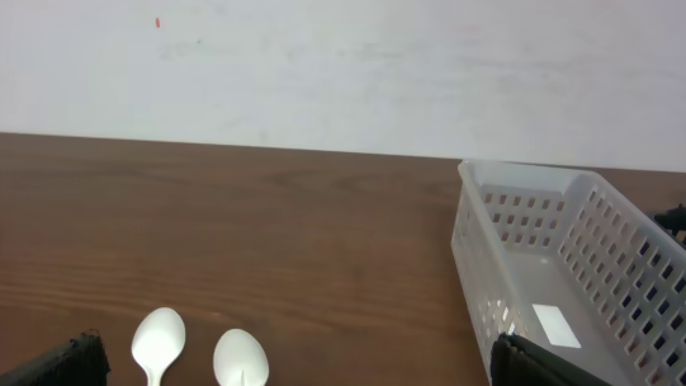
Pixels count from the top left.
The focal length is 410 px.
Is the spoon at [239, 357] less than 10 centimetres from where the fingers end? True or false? false
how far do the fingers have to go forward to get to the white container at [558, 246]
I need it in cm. That'd be 26.6 centimetres.
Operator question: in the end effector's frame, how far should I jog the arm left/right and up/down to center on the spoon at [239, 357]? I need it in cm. Aligning the claw with the spoon at [239, 357] in the gripper frame takes 3.9 centimetres left and 14.8 centimetres down.
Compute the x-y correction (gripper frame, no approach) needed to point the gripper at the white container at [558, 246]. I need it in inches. To line the gripper up with the white container at [558, 246] in its own frame, it should move 9.9 inches right and 5.1 inches down.
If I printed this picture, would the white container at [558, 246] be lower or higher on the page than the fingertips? In the picture, the white container at [558, 246] appears higher than the fingertips.
